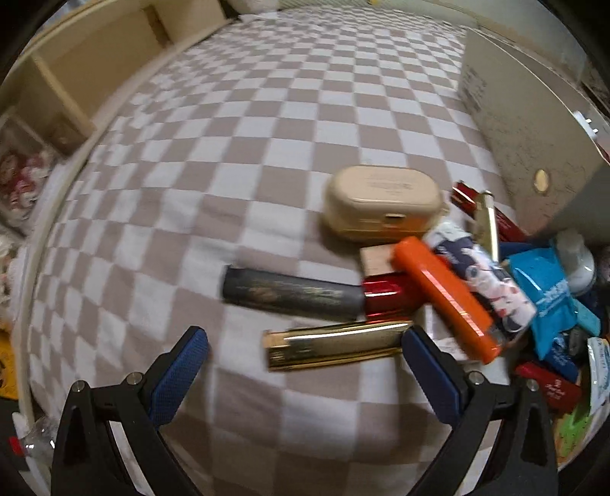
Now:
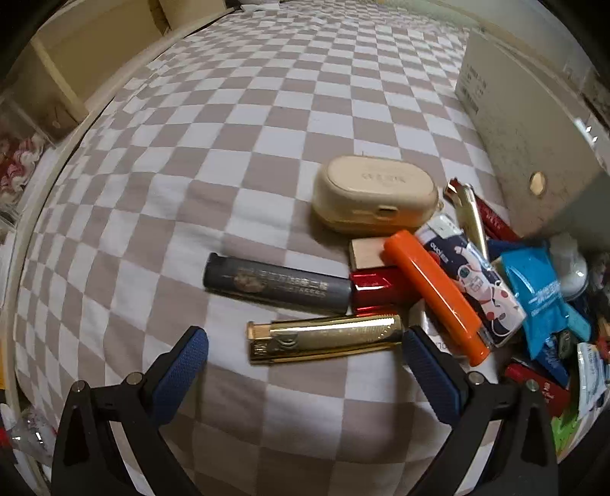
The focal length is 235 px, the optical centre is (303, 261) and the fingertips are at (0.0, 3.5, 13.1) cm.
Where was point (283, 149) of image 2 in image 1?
[292, 160]
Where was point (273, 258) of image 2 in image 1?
[286, 268]
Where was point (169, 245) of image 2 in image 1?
[184, 258]
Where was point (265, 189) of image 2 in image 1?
[276, 200]
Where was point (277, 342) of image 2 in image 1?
[294, 350]
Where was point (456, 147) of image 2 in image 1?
[461, 149]
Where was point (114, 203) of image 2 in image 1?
[128, 218]
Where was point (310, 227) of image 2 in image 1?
[321, 237]
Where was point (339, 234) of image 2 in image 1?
[349, 243]
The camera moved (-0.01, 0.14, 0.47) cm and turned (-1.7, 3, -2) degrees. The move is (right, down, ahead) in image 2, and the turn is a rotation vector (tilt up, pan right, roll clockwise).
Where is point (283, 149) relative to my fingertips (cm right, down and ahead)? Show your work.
Same point in image 1: (292, 160)
Lens distortion: small
Without the rotation = (292, 160) rotated by (1.7, -3, 2) degrees = (283, 151)
Shift in y = 151 − 149 = 2 px, too small to triangulate
Depth ≈ 17.5 cm
Right of the camera ≈ -1.6 cm
Down from the camera ≈ -9.1 cm
From the fingertips = (right, down, depth) − fingertips = (-1.6, -9.1, 17.5) − (0.0, 3.5, 13.1) = (-1.6, -12.6, 4.4) cm
Is that point where the fingertips would close? no
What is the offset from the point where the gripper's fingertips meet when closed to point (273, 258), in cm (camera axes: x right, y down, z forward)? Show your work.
Same point in image 1: (286, 268)
Lens distortion: small
Without the rotation = (286, 268) rotated by (1.7, -3, 2) degrees = (273, 260)
Shift in y = 260 − 258 = 2 px, too small to triangulate
Depth ≈ 13.6 cm
Right of the camera = (x − centre x) × depth / focal length = (273 − 303) × 13.6 / 235 = -1.7 cm
Down from the camera = (y − centre y) × depth / focal length = (258 − 261) × 13.6 / 235 = -0.2 cm
From the fingertips = (right, down, depth) − fingertips = (-1.7, -0.2, 13.6) − (0.0, 3.5, 13.1) = (-1.7, -3.7, 0.5) cm
Is that point where the fingertips would close? no
